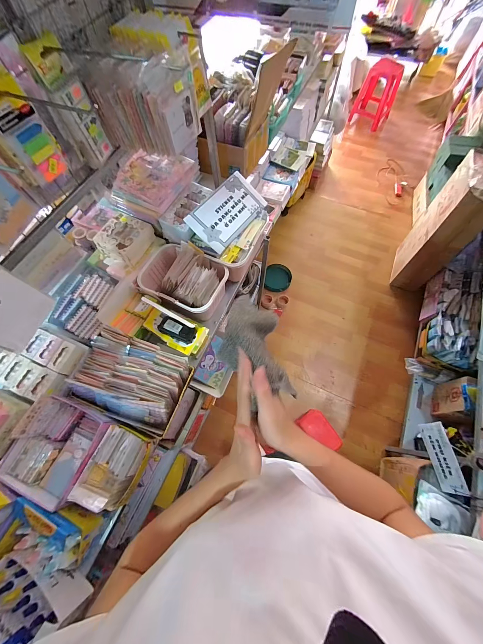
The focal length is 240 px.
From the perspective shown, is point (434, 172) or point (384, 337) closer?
point (384, 337)

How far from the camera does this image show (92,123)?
44.4 centimetres

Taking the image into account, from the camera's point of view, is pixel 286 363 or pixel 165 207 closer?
pixel 165 207

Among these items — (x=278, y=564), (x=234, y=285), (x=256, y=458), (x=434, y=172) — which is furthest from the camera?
(x=434, y=172)

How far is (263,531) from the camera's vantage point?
0.246 metres

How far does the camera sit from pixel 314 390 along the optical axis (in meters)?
1.643

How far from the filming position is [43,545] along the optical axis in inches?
20.70

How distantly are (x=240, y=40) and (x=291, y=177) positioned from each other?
0.696 metres

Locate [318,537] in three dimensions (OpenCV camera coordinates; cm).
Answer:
(7.3, 20.2, 22.9)

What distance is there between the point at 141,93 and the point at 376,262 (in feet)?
6.518

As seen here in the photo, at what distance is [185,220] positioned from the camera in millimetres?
699

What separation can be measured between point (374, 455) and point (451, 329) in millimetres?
867

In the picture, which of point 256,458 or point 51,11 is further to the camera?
point 51,11

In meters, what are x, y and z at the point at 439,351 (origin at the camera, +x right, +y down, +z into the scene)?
(1.138, 0.170, 1.407)

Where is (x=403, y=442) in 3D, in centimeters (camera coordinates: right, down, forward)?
(93.3, 69.2, 140.3)

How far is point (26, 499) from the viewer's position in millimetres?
506

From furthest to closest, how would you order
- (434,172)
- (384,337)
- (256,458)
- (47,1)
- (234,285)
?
(434,172) → (384,337) → (234,285) → (47,1) → (256,458)

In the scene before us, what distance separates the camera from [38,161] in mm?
383

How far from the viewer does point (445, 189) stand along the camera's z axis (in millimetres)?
1528

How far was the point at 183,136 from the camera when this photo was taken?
1.589 ft

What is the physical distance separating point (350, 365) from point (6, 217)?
5.801 ft

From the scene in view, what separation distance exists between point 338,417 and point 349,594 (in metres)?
1.528

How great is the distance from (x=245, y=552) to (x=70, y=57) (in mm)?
737
